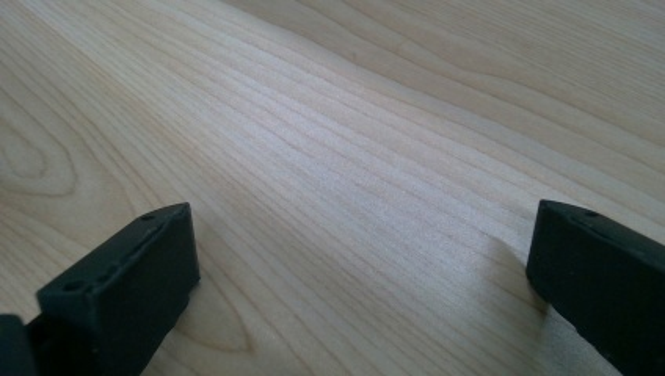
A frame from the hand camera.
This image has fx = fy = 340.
Input: I'm wondering how far point column 400, row 65 is from point column 212, row 146. Use inches.
Output: Around 3.0 in.
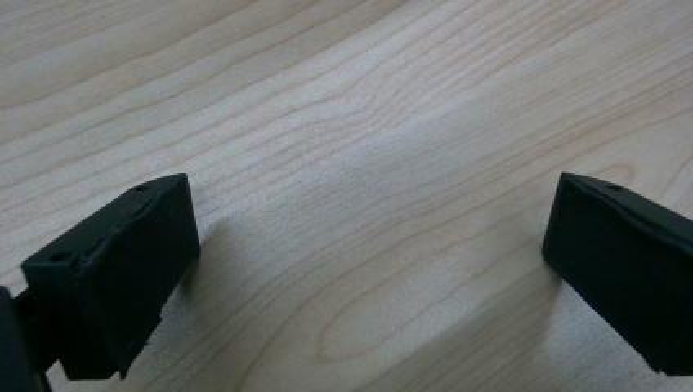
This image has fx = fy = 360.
Input: I'm wondering how far point column 54, row 48 is from point column 427, row 311. Use inches.
Output: Around 5.9 in.
